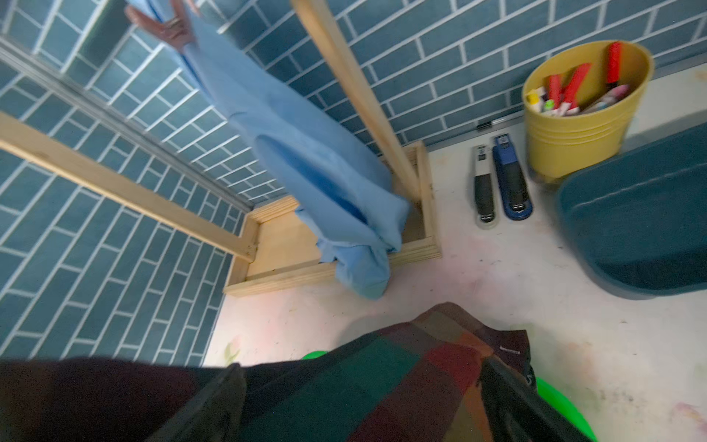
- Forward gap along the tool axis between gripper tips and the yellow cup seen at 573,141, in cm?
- 26.0 cm
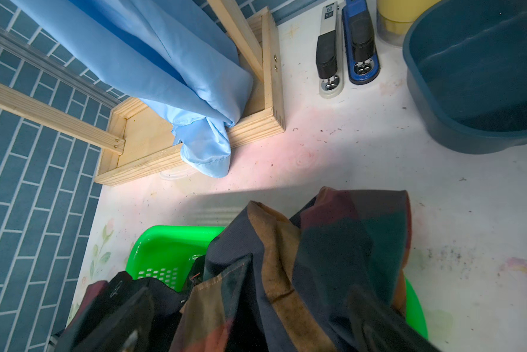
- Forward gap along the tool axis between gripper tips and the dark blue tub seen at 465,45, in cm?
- 23.5 cm
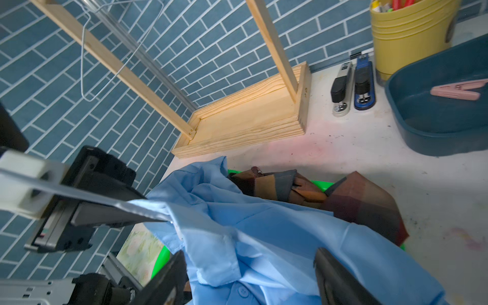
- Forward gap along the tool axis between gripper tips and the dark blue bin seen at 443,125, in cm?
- 21.8 cm
